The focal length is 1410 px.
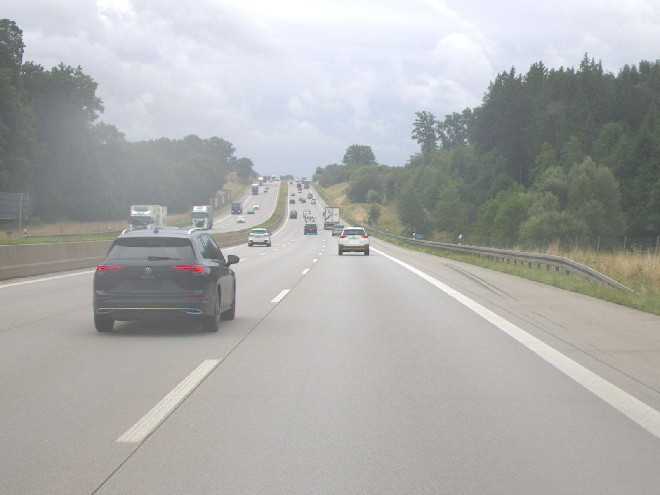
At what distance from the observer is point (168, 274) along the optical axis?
56.1 feet

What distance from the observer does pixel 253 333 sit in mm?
19720

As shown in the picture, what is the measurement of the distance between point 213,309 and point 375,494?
10090 mm

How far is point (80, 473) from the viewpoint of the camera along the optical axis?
8.73 metres

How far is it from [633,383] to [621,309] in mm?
12327

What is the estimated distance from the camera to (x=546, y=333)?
2022 cm

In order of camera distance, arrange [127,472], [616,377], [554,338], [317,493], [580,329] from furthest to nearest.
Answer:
1. [580,329]
2. [554,338]
3. [616,377]
4. [127,472]
5. [317,493]

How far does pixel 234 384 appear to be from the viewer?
13.6m

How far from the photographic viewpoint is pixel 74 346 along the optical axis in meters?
17.4

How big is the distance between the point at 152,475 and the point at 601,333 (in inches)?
491

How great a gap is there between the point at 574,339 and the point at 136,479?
11.6m

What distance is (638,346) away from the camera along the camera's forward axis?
1825cm

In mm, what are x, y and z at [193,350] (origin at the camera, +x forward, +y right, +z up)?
(17073, -1651, -1240)

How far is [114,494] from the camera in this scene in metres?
7.98

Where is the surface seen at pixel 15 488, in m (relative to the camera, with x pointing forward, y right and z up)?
(8.23, -1.82, -1.39)

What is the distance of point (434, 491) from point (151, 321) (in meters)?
9.33

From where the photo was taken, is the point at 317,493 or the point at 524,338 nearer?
the point at 317,493

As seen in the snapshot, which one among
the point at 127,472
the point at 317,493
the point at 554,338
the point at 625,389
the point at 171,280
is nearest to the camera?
the point at 317,493

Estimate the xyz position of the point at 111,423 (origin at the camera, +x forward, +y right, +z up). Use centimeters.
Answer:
(1089, -168, -134)

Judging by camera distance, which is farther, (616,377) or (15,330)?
(15,330)

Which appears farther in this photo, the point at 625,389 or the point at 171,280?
the point at 171,280

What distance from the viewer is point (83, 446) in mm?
9766

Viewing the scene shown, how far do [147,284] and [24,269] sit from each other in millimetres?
25519
